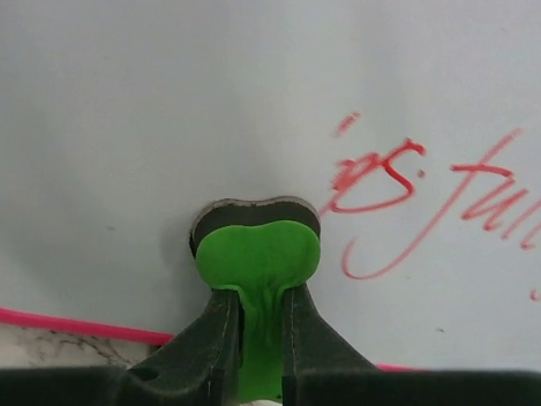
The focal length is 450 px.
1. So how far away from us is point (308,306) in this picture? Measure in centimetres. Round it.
12
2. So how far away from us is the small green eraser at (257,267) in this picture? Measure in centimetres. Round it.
13
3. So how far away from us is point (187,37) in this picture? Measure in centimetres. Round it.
11
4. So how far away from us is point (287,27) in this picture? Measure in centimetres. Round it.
11
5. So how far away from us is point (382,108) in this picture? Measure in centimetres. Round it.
12
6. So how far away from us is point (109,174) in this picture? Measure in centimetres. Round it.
13
